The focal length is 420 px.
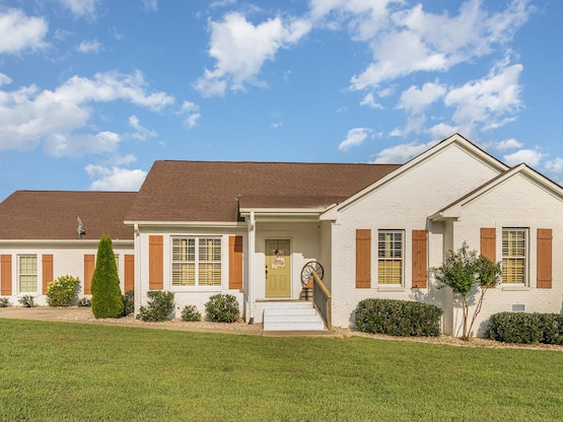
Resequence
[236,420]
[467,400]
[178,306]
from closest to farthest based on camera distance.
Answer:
[236,420] < [467,400] < [178,306]

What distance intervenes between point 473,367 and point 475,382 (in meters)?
1.16

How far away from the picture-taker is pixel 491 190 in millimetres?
12417

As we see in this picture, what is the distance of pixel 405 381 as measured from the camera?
24.1 ft

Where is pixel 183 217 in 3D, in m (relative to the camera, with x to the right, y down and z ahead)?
(-3.29, 0.22, 13.95)

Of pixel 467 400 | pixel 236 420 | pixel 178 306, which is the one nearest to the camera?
pixel 236 420

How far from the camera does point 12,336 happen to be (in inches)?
400

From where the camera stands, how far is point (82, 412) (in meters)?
5.52

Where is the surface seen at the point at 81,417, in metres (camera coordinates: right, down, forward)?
(-2.58, 2.66, 5.35)

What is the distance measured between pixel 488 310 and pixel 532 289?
4.65ft

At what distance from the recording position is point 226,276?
1417cm

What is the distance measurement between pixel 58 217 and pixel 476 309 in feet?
55.1

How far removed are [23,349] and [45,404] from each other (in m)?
3.82

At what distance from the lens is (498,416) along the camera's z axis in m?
5.94

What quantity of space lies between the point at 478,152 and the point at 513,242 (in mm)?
2943

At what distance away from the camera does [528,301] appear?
12.3 meters

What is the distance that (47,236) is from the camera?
16.9 metres

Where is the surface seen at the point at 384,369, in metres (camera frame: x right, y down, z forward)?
(1.97, 3.04, 8.10)

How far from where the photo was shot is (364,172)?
1805 centimetres

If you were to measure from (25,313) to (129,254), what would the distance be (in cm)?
421

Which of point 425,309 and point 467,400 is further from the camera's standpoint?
point 425,309

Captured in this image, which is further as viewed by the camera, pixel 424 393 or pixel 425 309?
pixel 425 309
